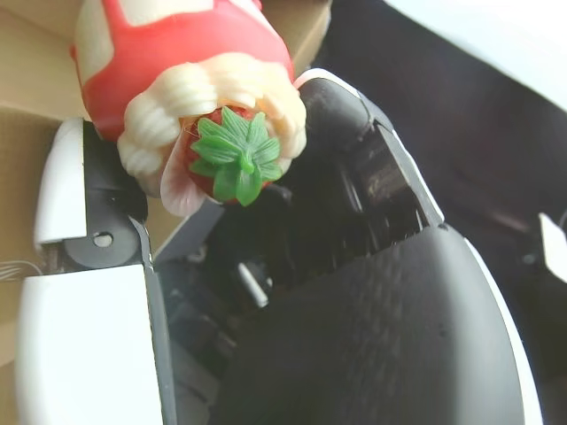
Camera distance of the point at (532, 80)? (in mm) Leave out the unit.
321
